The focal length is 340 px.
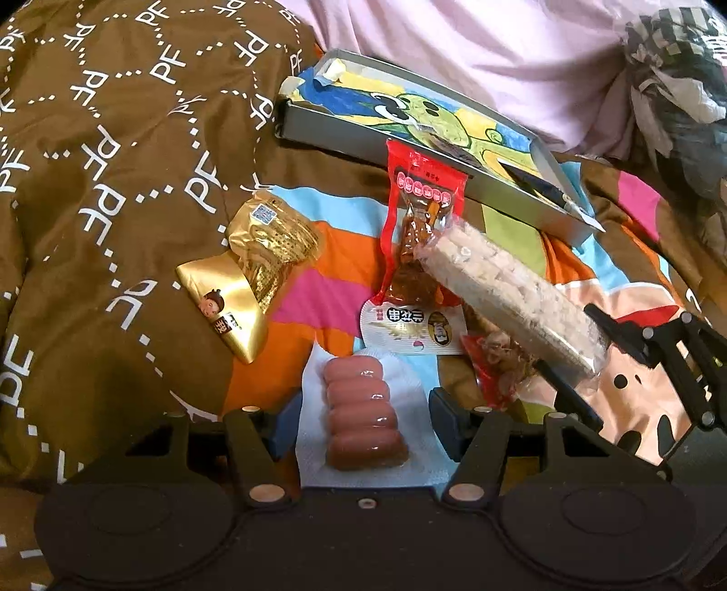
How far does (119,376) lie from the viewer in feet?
0.365

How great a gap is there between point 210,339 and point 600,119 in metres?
0.736

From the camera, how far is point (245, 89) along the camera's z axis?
204mm

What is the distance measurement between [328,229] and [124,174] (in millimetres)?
143

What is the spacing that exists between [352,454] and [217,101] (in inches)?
8.98

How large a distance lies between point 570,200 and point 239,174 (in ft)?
1.060

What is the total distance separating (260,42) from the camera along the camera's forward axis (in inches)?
8.32

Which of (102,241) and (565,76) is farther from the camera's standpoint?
(565,76)

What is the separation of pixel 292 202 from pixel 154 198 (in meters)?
0.104

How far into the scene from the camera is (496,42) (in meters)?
0.369

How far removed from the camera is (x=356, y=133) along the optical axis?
0.258 metres

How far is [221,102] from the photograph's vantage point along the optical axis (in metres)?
0.184

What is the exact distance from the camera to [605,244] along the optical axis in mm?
363

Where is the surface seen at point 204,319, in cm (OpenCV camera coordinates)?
(-8.2, 0.2, 15.9)

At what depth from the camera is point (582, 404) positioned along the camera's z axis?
0.495ft

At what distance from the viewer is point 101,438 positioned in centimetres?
9.4

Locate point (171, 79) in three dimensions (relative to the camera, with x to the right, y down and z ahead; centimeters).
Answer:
(-15.3, -18.3, 18.4)

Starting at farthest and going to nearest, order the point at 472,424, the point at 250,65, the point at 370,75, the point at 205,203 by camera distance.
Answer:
the point at 370,75
the point at 250,65
the point at 205,203
the point at 472,424

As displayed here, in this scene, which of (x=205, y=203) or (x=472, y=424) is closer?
(x=472, y=424)

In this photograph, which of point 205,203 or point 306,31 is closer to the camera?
point 205,203

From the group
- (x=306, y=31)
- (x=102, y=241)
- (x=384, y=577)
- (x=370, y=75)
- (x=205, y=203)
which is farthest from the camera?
(x=370, y=75)

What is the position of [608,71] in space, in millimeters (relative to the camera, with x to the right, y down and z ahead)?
(478, -482, 410)

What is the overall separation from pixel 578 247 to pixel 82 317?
45.9 centimetres
